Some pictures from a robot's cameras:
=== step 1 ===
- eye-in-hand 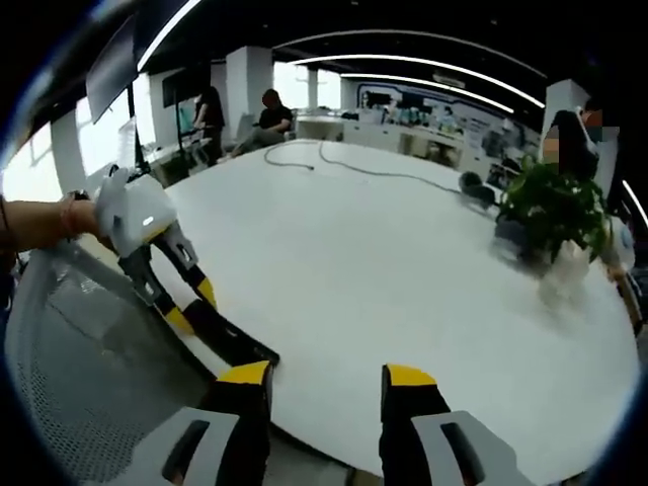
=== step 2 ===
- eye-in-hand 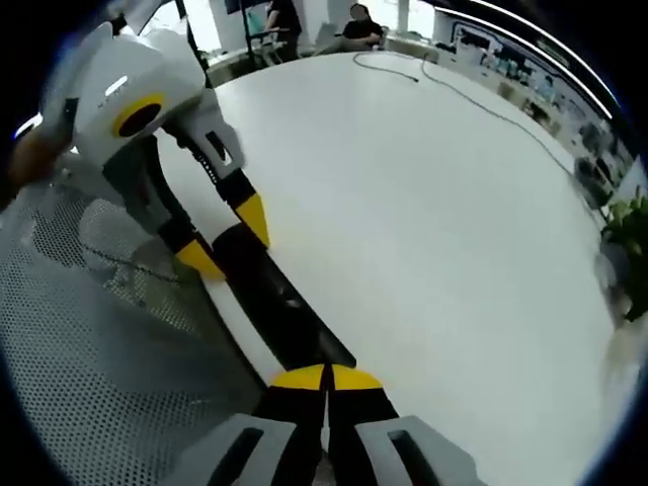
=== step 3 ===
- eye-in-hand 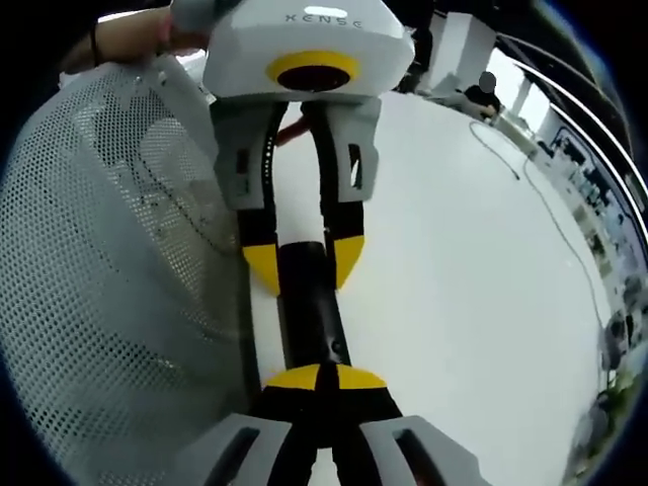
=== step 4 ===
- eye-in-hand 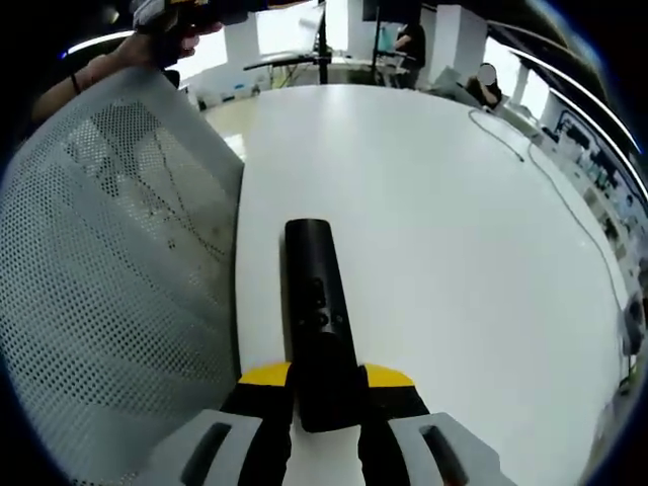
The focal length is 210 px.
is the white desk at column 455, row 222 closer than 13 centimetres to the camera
No.

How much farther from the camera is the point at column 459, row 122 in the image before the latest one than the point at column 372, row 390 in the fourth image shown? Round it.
43 centimetres.

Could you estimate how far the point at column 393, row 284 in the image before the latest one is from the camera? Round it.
17 centimetres.

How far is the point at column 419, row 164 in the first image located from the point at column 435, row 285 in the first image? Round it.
78 centimetres.

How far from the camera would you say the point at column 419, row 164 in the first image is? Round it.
86 centimetres.

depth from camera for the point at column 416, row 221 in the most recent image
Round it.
19 centimetres.

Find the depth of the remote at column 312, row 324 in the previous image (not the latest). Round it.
14 centimetres.

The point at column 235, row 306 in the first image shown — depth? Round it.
27 centimetres.

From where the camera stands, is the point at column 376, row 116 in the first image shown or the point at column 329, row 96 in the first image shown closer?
The point at column 376, row 116 in the first image shown.

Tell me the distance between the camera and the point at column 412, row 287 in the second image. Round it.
16 centimetres.

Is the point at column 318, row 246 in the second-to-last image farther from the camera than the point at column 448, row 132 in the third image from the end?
No.

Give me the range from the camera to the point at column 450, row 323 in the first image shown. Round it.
25 centimetres.

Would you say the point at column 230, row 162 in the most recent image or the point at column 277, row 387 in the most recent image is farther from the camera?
The point at column 230, row 162 in the most recent image.

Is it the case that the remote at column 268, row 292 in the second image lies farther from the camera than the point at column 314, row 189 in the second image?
No.

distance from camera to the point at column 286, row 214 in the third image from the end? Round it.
19 centimetres.

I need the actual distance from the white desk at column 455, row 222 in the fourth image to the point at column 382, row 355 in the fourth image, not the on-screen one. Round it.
16 centimetres.

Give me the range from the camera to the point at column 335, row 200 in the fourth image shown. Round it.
21 centimetres.

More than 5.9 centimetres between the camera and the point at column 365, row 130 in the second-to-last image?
Yes.

